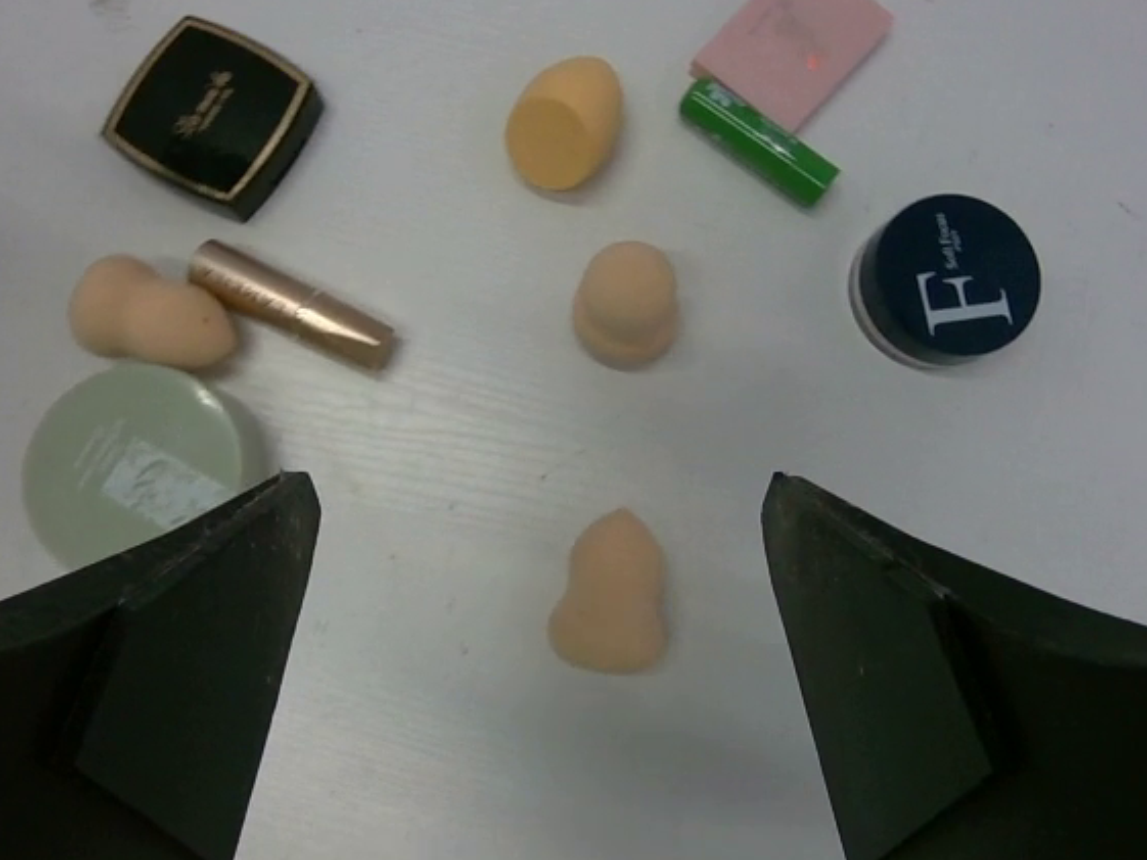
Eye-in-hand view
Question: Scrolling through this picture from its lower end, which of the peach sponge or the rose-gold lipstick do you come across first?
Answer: The peach sponge

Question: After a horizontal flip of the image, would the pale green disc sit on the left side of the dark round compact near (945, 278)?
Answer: No

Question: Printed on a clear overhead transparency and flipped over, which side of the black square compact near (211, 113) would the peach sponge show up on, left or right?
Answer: Left

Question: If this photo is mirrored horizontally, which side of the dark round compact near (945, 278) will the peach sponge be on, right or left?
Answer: Right

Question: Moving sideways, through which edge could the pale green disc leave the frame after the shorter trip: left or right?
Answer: Left

